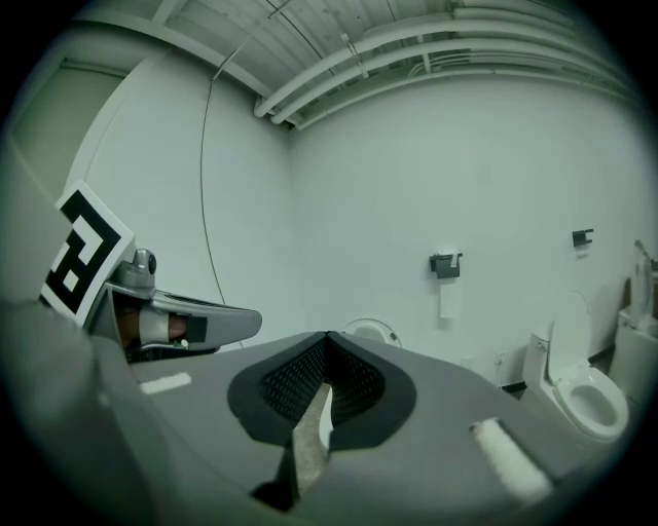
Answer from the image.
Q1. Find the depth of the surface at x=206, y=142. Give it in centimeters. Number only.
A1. 77.5

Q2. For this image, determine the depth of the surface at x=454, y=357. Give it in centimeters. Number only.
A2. 76.8

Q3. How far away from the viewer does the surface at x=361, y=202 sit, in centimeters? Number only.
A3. 112.0

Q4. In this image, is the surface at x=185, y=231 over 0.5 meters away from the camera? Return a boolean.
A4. True

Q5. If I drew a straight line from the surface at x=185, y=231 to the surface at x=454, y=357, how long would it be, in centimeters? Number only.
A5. 185.4

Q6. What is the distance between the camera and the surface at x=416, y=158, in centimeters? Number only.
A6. 89.4

